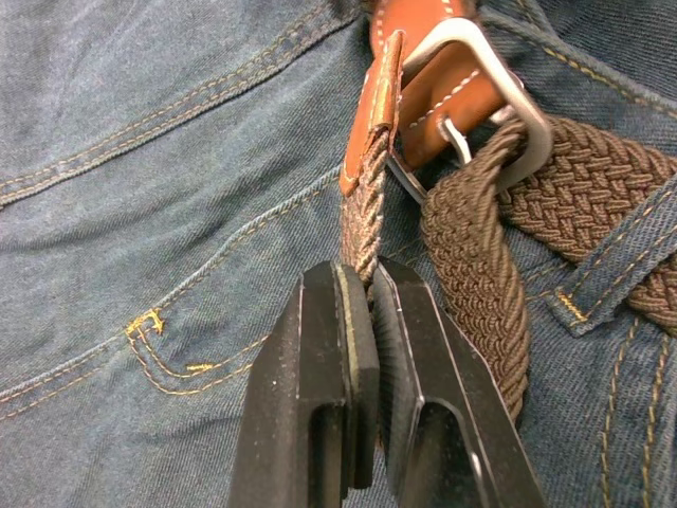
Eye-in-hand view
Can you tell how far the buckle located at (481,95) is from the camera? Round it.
about 9 cm

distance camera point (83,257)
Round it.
about 16 cm

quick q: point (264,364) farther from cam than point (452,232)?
no

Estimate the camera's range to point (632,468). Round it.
about 8 cm

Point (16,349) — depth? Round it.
about 16 cm

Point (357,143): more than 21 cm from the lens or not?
no

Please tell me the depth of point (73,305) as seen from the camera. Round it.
about 15 cm

